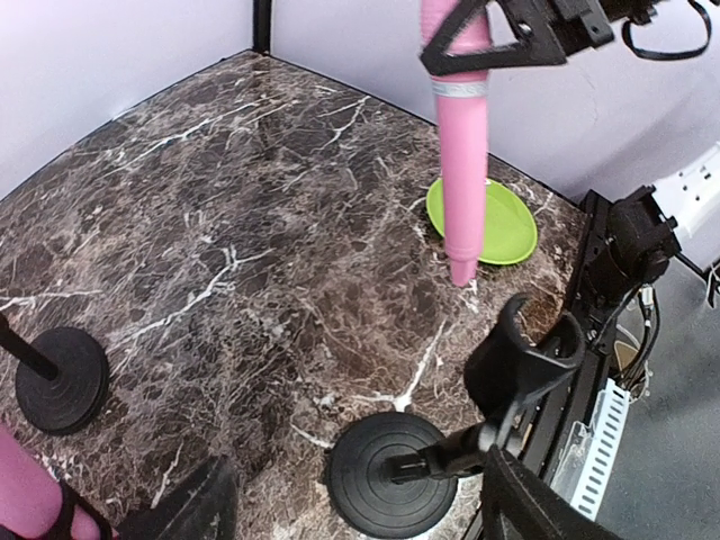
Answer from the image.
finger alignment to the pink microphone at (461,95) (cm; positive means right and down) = 6.3, -9.9
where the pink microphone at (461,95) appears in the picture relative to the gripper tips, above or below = above
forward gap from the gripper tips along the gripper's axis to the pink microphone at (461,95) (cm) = 17.0
